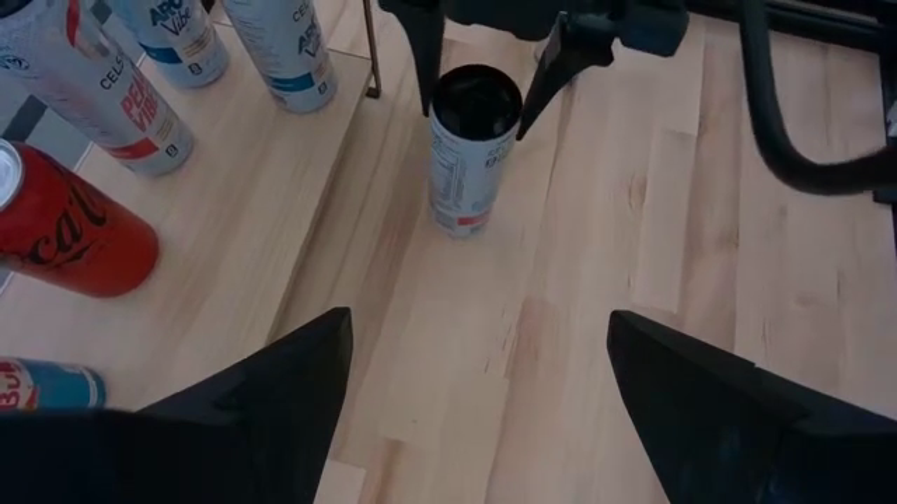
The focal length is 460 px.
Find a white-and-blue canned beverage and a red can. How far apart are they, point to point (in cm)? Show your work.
White-and-blue canned beverage: pixel (275, 23), depth: about 29.6 cm
Red can: pixel (79, 244), depth: about 26.5 cm
Difference across the image: about 18.0 cm
Depth difference = 29.6 - 26.5 = 3.1 cm
Straight-line distance = sqrt(difference across the image^2 + depth difference^2) = sqrt(18.0^2 + 3.1^2) = 18.3 cm
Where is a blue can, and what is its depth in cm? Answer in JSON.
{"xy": [42, 385], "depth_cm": 25.9}
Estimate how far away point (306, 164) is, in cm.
37.4
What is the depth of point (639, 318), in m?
0.101
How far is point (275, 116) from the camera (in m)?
0.387
